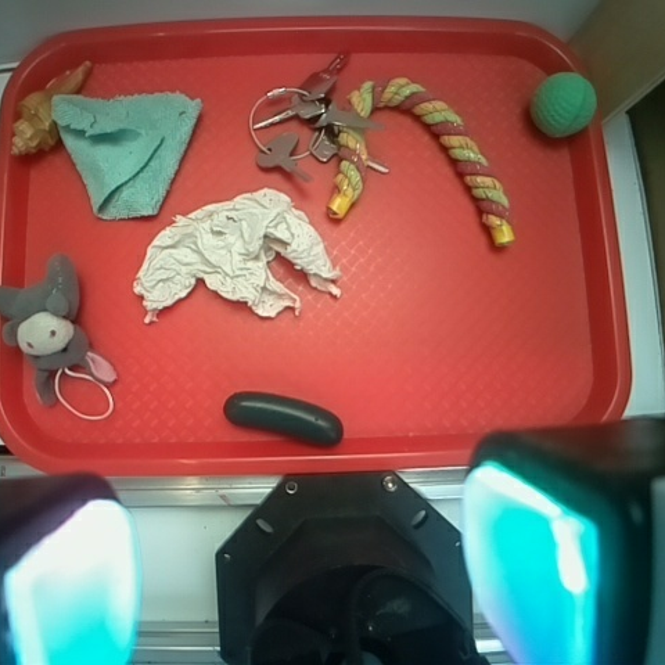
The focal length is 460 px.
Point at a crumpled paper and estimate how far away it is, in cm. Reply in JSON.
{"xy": [234, 252], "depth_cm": 28.0}
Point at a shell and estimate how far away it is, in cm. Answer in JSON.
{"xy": [36, 123], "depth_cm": 28.8}
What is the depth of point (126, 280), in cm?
29.9
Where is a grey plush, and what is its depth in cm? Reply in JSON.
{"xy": [46, 330], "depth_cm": 26.3}
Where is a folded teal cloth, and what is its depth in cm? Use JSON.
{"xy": [133, 148], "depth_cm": 29.8}
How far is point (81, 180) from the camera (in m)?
0.306
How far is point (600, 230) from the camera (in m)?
0.298
